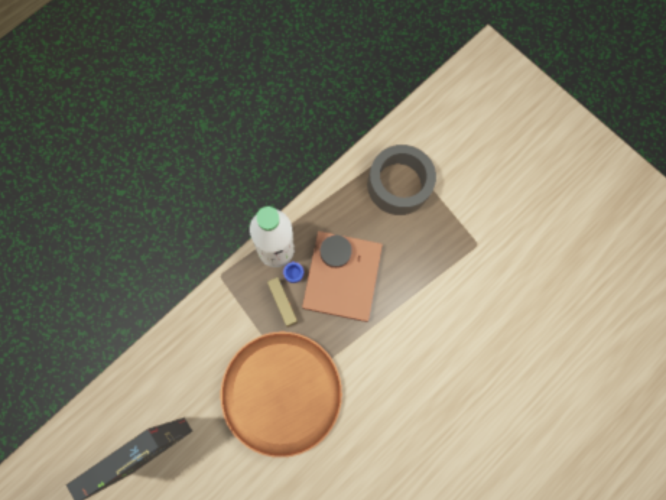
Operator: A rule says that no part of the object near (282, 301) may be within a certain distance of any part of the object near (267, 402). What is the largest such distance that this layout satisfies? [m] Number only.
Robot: 0.008
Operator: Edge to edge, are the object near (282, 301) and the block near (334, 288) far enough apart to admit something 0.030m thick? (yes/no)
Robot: no
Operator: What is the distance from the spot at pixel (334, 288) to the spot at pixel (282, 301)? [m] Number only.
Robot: 0.085
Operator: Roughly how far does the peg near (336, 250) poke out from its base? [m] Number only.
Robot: 0.020
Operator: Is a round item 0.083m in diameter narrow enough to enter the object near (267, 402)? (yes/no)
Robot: yes
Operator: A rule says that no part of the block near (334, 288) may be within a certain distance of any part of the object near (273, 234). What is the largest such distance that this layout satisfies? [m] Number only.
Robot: 0.033
